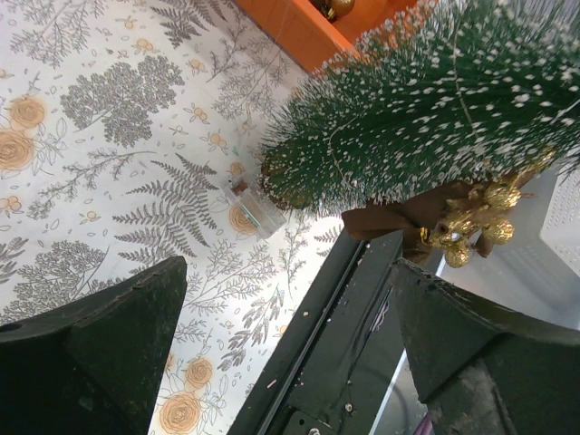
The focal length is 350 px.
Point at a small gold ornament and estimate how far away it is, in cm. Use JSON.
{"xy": [458, 254], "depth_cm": 20.0}
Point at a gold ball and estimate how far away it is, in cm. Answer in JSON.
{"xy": [502, 195], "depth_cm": 15.4}
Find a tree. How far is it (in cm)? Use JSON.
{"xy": [464, 92], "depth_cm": 13.4}
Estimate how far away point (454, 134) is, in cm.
14.3
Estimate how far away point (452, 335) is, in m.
0.093
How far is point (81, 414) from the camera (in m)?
0.077
